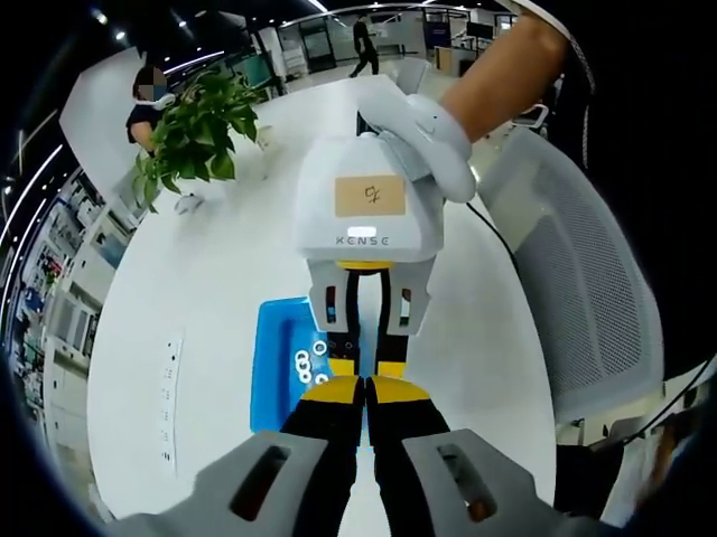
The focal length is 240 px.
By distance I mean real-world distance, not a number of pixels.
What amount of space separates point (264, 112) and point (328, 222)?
1394 mm

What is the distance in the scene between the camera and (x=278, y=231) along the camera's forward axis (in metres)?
0.430

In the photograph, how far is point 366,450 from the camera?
213mm

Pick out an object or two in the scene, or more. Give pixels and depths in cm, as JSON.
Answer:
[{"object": "container", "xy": [269, 359], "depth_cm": 26.5}]

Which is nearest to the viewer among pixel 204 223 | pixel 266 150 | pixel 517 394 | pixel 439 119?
pixel 439 119

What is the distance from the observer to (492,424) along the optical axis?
202 mm

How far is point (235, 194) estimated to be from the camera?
54.8cm

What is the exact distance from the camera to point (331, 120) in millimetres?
724

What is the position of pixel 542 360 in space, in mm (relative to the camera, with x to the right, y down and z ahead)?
(234, 119, 227)

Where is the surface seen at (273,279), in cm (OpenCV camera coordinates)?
(-14.7, 1.5, 36.8)

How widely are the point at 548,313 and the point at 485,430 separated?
0.656ft

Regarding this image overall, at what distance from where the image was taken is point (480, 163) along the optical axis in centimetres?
161.9

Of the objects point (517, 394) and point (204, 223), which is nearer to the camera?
point (517, 394)

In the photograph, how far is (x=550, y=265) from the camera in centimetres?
28.9

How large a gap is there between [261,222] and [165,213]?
549mm

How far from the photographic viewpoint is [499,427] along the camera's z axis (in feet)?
0.649

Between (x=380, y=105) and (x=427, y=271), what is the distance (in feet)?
0.348

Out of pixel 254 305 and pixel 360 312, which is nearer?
pixel 360 312
